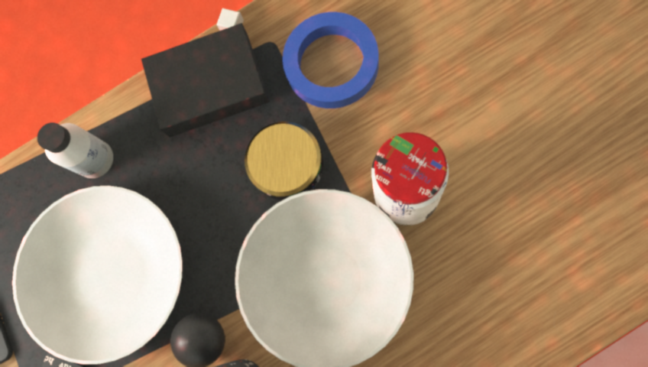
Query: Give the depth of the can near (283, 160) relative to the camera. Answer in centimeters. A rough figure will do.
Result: Approximately 67 centimetres.
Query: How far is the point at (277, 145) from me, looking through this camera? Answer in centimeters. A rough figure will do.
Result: That's 67 centimetres.
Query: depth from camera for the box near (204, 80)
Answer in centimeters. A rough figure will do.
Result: Estimated at 70 centimetres.
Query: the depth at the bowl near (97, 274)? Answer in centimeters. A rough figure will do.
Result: 69 centimetres or so.
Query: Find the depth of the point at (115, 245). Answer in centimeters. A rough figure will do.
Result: It's 70 centimetres away.
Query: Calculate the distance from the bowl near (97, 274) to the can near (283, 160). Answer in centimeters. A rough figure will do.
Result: ~25 centimetres
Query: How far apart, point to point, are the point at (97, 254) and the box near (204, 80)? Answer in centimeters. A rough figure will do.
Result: approx 23 centimetres
